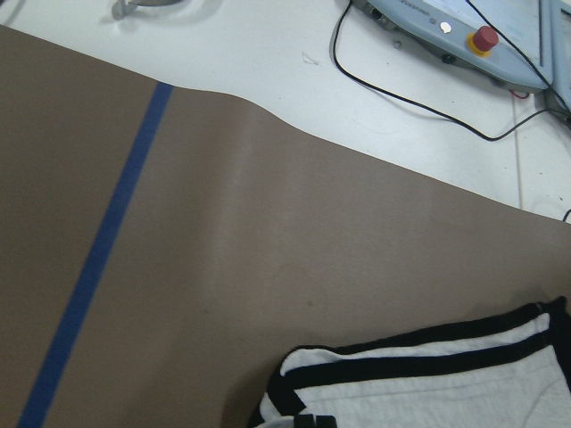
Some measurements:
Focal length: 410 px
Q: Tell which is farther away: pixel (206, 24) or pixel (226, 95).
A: pixel (206, 24)
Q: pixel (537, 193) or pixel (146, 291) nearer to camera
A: pixel (146, 291)
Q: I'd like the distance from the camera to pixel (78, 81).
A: about 24.6 cm
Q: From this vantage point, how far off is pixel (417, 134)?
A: about 47.7 cm
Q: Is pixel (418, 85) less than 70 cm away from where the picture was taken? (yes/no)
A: yes
